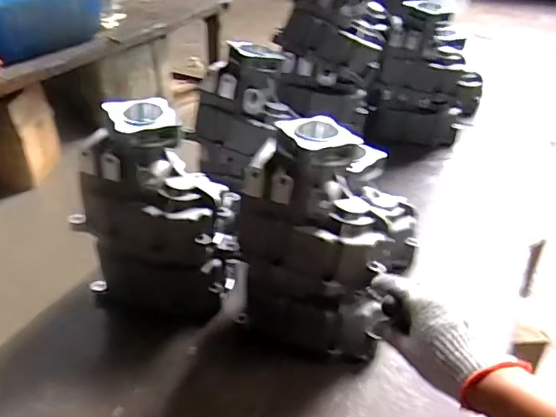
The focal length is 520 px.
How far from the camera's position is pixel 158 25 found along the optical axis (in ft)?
7.178

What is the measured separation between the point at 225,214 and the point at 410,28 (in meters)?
0.701

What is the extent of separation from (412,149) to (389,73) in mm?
210

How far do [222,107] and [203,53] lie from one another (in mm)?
1583

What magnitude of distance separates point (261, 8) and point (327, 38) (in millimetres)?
1442

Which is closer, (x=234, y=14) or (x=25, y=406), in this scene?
(x=25, y=406)

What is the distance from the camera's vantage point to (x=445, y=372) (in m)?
0.424

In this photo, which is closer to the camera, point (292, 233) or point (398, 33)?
point (292, 233)

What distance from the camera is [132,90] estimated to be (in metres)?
2.278

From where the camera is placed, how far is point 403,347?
1.501ft

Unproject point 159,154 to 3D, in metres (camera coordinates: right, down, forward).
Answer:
(-0.183, -0.083, 0.802)

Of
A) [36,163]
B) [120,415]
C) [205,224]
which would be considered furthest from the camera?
[36,163]

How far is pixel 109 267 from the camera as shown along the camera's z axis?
2.832 feet

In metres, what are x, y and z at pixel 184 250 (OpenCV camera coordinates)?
(-0.142, 0.063, 0.788)

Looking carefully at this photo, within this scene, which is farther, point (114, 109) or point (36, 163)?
point (36, 163)

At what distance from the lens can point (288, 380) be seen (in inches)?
29.73

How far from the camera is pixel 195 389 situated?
744 millimetres

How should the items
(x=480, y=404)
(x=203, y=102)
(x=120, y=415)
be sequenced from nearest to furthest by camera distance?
(x=480, y=404) → (x=120, y=415) → (x=203, y=102)

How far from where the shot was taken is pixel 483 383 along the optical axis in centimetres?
39.8

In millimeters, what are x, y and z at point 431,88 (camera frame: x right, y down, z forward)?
(377, -294, 1271)

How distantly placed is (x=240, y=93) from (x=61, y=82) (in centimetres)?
143.4

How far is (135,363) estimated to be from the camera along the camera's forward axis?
781mm

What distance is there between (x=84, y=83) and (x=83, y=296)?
1.538m
